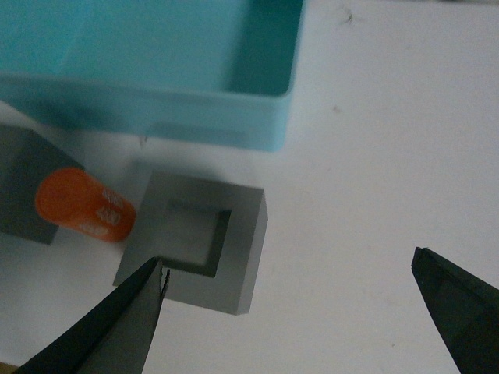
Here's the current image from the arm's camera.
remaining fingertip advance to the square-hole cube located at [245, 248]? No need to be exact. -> 9 cm.
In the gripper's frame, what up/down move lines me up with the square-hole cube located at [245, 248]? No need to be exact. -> Down 7 cm.
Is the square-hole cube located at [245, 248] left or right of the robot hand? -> Left.
